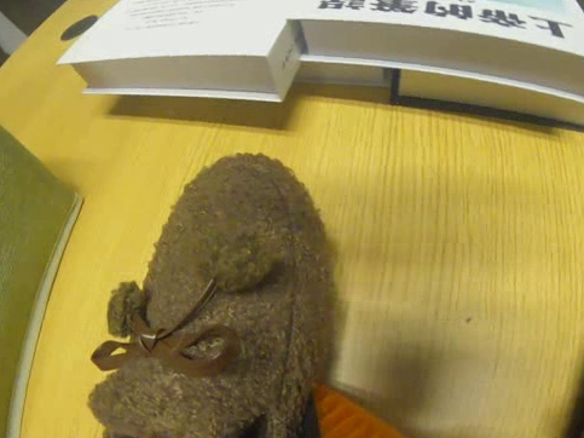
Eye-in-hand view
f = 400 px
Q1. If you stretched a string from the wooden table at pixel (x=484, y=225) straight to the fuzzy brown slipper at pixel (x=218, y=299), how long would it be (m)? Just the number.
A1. 0.142

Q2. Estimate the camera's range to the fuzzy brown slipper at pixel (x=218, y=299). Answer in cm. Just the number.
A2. 12.7

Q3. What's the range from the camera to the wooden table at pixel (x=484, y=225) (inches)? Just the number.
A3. 7.5

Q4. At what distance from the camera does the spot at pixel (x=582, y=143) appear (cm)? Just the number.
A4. 20.0

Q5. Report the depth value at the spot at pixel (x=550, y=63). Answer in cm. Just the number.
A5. 15.2

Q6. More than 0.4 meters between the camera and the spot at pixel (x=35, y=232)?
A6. no

